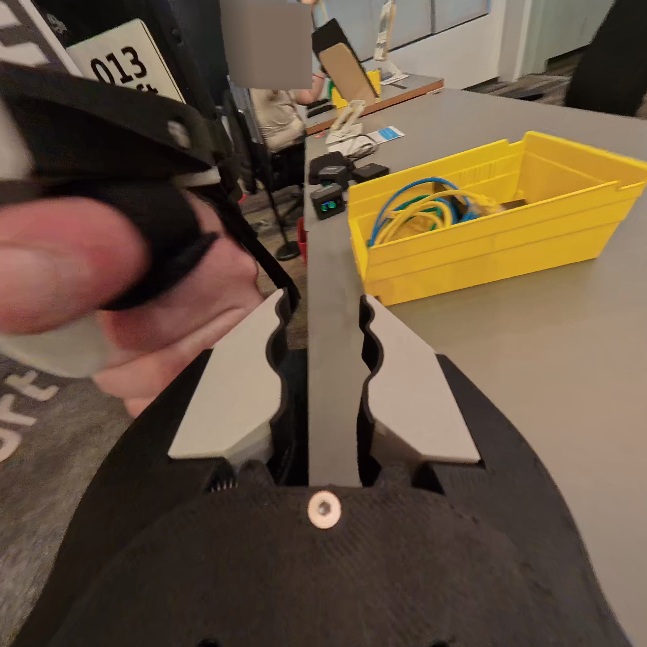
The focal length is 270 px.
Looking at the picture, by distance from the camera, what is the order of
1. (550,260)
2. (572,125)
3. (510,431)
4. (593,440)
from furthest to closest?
(572,125) > (550,260) > (593,440) > (510,431)

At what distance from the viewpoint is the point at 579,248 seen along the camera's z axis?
1.050 ft

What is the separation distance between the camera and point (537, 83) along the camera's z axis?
344.0cm

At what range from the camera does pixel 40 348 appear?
0.197 ft

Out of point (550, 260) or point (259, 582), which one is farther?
point (550, 260)

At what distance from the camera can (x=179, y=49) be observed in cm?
11.2

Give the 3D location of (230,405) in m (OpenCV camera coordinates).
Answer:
(-0.025, 0.022, 0.074)

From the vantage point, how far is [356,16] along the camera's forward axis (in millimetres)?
3565

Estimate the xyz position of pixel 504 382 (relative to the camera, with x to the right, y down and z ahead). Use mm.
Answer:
(173, 56, 259)

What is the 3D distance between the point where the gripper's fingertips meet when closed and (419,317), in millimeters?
230

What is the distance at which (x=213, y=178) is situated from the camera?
112mm

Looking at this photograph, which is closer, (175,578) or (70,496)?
(175,578)

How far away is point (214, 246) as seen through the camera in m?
0.105

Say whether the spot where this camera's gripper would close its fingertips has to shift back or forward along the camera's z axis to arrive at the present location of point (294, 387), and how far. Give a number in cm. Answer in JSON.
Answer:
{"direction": "forward", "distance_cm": 18.7}

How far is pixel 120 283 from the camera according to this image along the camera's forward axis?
6.7 cm

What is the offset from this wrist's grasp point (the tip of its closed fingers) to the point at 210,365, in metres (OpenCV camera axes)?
(-0.037, 0.028, -0.066)

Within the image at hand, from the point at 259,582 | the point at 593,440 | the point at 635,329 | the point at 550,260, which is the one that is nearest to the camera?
the point at 259,582

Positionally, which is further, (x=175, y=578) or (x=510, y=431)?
(x=510, y=431)

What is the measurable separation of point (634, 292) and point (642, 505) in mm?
223

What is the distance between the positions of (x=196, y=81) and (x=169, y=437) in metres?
0.146

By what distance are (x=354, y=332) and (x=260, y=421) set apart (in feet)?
0.974

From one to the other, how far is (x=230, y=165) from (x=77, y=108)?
10.5cm

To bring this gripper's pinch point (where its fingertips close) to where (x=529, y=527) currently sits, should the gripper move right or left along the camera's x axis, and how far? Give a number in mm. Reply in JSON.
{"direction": "right", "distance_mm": 38}

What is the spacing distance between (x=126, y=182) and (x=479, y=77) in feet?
19.077

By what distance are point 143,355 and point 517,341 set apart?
328mm

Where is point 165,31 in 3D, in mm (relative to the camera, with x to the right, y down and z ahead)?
(-61, -114, 106)

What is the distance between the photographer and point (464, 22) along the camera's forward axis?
363.2cm
